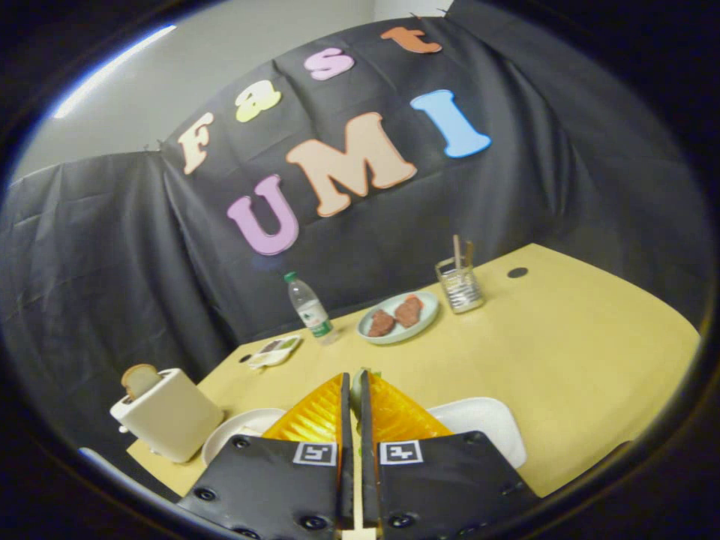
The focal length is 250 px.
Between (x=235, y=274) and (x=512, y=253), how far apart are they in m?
1.157

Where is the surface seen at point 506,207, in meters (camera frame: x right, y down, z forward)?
(0.488, -0.245, 0.695)

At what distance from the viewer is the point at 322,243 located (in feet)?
3.061

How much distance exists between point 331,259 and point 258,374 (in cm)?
54.6

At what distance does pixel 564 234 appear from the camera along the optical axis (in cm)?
63.9

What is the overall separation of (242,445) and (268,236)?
1.010 metres

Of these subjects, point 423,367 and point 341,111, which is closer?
point 423,367

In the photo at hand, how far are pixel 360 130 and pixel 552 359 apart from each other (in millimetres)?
951

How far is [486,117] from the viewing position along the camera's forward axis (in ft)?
2.083

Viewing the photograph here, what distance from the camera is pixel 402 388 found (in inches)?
14.53

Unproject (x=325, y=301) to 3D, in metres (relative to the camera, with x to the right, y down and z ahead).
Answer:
(-0.140, 0.150, 0.996)

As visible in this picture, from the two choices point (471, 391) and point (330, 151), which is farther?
point (330, 151)

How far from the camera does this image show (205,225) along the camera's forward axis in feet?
3.347

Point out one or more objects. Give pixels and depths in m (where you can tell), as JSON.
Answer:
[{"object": "white plate", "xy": [235, 426], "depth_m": 0.348}, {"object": "white rectangular tray", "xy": [484, 424], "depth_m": 0.210}, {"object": "desk", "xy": [571, 345]}, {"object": "clear cup", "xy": [460, 289]}, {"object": "pale plate", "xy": [398, 316], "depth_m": 0.614}, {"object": "flat packet", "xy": [274, 350], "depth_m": 0.714}]

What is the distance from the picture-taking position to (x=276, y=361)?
641mm

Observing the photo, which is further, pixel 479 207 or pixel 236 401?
pixel 479 207

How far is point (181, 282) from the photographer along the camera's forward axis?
0.937 metres

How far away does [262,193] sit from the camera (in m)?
0.928
